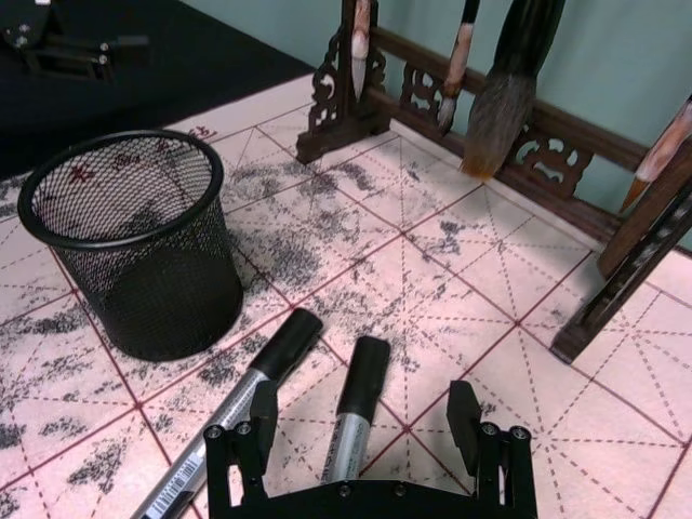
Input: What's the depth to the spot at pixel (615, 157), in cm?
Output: 21.9 cm
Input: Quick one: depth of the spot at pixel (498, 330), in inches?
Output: 10.3 in
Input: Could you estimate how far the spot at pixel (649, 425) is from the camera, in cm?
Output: 22.2 cm
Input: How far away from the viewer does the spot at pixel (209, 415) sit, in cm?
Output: 22.0 cm
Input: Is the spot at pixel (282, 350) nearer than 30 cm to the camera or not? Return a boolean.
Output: true
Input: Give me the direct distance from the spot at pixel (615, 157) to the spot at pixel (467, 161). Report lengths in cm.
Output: 7.9 cm
